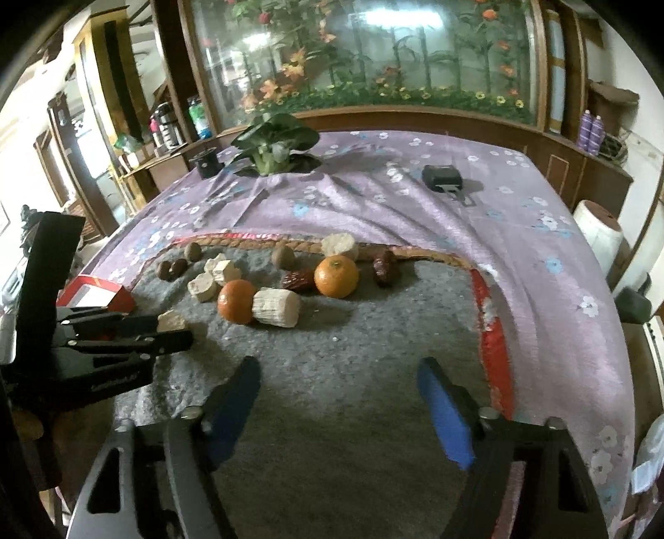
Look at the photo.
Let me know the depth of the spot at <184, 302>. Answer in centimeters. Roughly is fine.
About 22 cm.
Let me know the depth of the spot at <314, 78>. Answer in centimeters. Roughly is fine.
About 95 cm.
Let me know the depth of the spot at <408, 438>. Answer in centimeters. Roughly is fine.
About 12 cm.
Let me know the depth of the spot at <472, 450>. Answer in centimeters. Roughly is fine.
About 5 cm.
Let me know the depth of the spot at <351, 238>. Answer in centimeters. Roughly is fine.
About 21 cm.
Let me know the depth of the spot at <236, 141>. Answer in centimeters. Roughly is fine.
About 36 cm.
